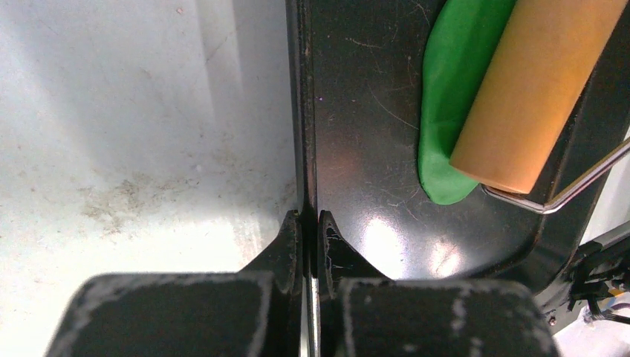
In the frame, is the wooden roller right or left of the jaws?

Right.

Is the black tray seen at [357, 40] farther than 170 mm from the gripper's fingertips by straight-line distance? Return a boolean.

False

